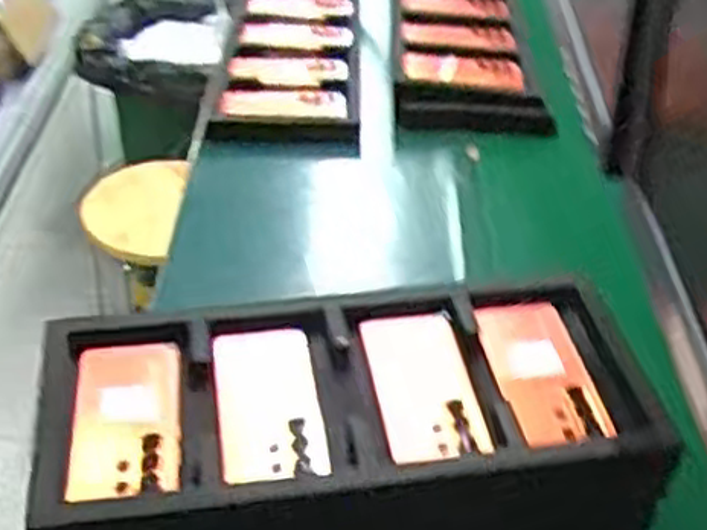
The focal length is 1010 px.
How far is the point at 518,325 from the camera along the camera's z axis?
3.016ft

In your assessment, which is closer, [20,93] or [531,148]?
[531,148]

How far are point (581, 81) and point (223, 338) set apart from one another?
0.408 metres

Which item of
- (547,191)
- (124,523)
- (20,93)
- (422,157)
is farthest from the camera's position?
(20,93)

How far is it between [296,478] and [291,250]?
80.0cm

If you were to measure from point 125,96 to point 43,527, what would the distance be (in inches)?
56.52

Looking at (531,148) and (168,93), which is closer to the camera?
(531,148)

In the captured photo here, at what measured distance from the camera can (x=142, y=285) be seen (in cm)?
172.3

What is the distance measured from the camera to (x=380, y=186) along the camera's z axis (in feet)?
4.598

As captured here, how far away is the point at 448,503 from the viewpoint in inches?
29.03

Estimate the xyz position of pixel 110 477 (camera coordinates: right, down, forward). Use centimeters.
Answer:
(-17.7, 15.5, 74.0)

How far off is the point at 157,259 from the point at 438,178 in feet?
1.803

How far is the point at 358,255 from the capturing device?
148.2 cm

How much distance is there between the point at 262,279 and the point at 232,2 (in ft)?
1.829

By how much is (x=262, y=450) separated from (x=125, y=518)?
11.4 cm

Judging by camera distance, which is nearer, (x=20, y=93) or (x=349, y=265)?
(x=349, y=265)

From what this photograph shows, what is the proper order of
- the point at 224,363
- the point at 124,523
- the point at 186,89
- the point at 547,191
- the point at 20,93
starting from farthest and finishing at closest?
the point at 20,93 → the point at 186,89 → the point at 547,191 → the point at 224,363 → the point at 124,523

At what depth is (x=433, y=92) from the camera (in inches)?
55.38

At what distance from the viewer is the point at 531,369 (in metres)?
0.867

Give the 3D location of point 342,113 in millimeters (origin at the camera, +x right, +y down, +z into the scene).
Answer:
(-17, -228, 1516)

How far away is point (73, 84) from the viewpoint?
6.869 ft

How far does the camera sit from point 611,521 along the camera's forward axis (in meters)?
0.749

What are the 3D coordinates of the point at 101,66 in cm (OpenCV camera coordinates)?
(-49.3, -38.9, 198.7)
